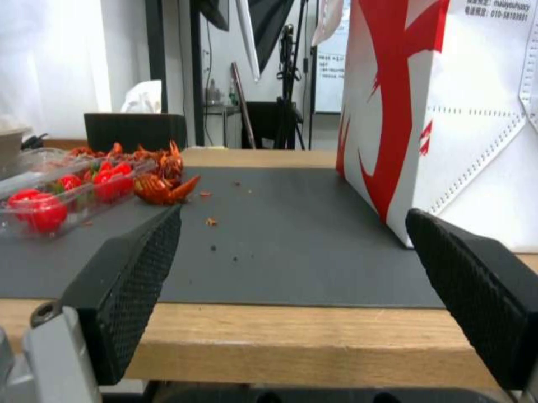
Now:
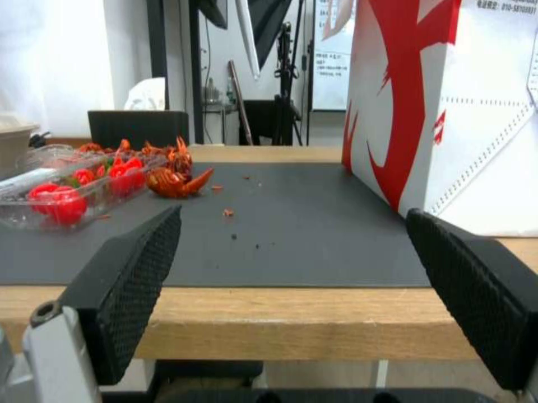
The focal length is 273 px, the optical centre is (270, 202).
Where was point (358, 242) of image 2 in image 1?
[341, 256]
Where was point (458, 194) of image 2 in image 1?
[446, 207]
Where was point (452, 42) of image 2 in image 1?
[439, 49]
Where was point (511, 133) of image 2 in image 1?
[502, 144]
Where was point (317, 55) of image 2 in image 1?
[320, 57]
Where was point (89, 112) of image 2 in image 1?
[85, 115]
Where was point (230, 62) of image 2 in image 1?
[233, 64]
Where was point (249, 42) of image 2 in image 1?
[249, 45]
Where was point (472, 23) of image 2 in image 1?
[460, 30]
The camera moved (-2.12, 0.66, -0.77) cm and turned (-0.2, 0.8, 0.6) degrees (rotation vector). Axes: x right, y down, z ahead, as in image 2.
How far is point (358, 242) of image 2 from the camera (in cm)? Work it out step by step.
Same point in image 1: (341, 256)
Lens distortion: small, but non-square pixels can throw off triangulation
Depth by eye ≈ 24.9 cm
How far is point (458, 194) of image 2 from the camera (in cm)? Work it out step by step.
Same point in image 1: (446, 207)
Lens distortion: small
With the camera's turn undone = (446, 207) rotated by (0.2, -0.8, -0.6) degrees = (441, 204)
Parallax in x = 441 - 458 = -17 px
Pixels from centre = 441 - 270 = 171 px
Depth = (focal length · move right - pixels from centre · move ahead) / parallax = (273 · (-2.12) - 171 · (-0.77)) / (-17) = (-578.76 - (-131.67)) / (-17) = -447.09 / (-17) = 26.3 cm
